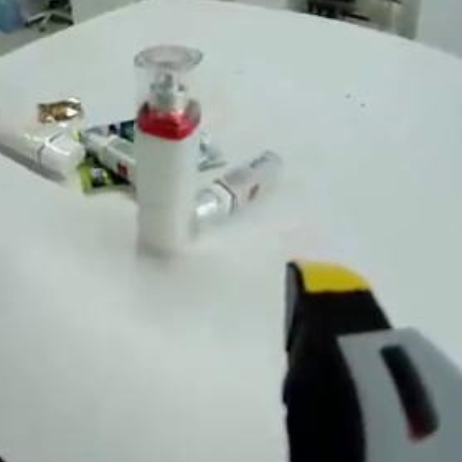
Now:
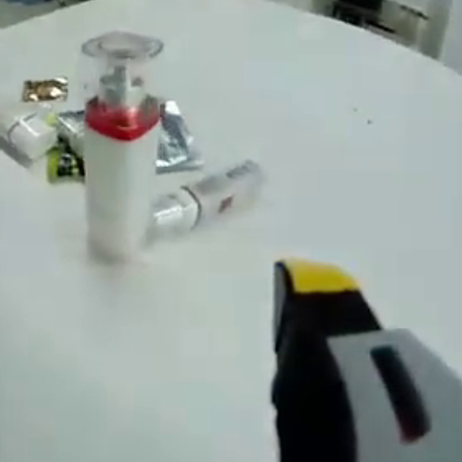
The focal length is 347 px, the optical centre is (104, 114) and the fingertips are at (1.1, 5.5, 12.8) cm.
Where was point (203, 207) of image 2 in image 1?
[235, 196]
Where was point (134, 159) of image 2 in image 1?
[182, 157]
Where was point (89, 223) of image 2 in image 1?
[139, 224]
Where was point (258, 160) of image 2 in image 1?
[275, 150]
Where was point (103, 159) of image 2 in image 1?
[153, 160]
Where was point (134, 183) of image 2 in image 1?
[182, 180]
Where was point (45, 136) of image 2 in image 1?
[75, 152]
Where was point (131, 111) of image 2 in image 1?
[178, 113]
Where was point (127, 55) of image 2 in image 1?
[173, 65]
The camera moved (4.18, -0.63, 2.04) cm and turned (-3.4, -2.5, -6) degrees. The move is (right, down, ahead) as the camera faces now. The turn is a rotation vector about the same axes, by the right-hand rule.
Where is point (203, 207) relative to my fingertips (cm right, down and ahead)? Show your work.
Same point in image 1: (235, 196)
Lens distortion: too large to triangulate
Depth by eye ≈ 26.7 cm
Right of the camera ≈ 8.1 cm
Down from the camera ≈ 7.5 cm
From the fingertips = (right, down, depth) − fingertips = (8.1, 7.5, 26.7) − (1.1, 5.5, 12.8) = (7.0, 2.0, 13.9) cm
Between the fingers? no
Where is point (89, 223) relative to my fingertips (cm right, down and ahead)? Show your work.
Same point in image 1: (139, 224)
Lens distortion: small
Corrected for the turn = (139, 224) rotated by (3.4, 2.5, 6) degrees = (143, 206)
Disparity in x = 143 − 89 = 54 px
Pixels from centre = 143 − 104 = 39 px
Depth = (focal length × move right − pixels from centre × move ahead) ÷ disparity = (347 × 4.18 − 39 × 2.04) ÷ 54 = (1450.46 − 79.56) ÷ 54 = 1370.9 ÷ 54 = 25.4 cm
Right of the camera ≈ -1.1 cm
Down from the camera ≈ 8.3 cm
From the fingertips = (right, down, depth) − fingertips = (-1.1, 8.3, 25.4) − (1.1, 5.5, 12.8) = (-2.2, 2.8, 12.6) cm
Between the fingers? no
